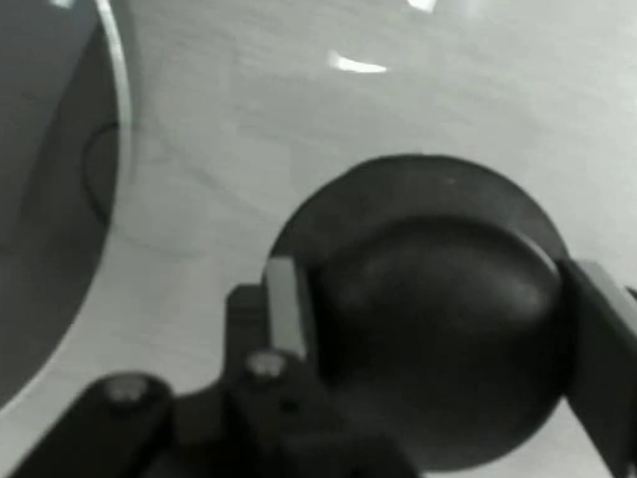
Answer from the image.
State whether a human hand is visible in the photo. no, none is visible
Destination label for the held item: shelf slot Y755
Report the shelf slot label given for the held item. Y755
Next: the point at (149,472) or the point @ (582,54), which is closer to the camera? the point at (149,472)
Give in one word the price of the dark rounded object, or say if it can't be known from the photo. unknown
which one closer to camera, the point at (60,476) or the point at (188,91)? the point at (60,476)
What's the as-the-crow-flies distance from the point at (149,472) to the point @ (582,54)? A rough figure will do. ~33 cm
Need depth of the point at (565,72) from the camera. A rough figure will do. ~39 cm
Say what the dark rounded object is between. the gripper's fingers
